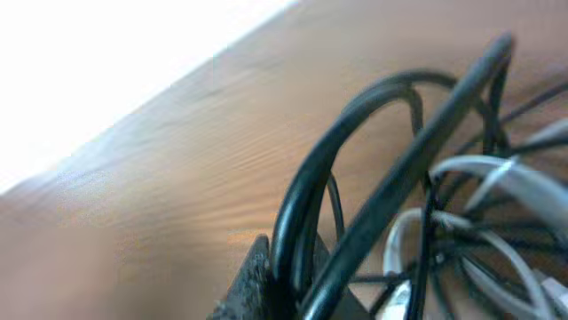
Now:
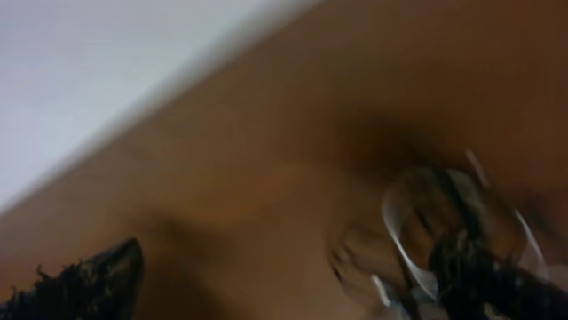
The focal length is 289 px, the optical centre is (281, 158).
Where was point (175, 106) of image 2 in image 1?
[282, 28]
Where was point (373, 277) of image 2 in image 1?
out of view
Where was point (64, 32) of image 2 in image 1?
out of view
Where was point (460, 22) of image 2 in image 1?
out of view
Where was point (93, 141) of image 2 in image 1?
[175, 70]
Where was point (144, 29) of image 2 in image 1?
out of view
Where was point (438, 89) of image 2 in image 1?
out of view
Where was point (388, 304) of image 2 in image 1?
out of view
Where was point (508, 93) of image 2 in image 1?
out of view
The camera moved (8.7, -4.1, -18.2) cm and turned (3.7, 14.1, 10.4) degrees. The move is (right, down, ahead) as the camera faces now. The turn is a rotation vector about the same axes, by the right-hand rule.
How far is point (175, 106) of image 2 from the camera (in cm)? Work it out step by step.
Same point in image 1: (282, 28)
Lens distortion: small
Without the rotation = (282, 28) rotated by (-3.7, -14.1, -10.4) degrees = (188, 54)
Disparity in y = 54 - 106 = -52 px
Pixels from centre = 54 - 158 = -104 px
Depth = (focal length * move down - pixels from centre * move ahead) / disparity = (289 * (-4.1) - (-104) * (-18.2)) / (-52) = (-1184.9 - 1892.8) / (-52) = -3077.7 / (-52) = 59.2 cm
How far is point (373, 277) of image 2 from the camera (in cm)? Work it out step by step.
Same point in image 1: out of view, so can't triangulate
Depth by eye ~ 31.2 cm
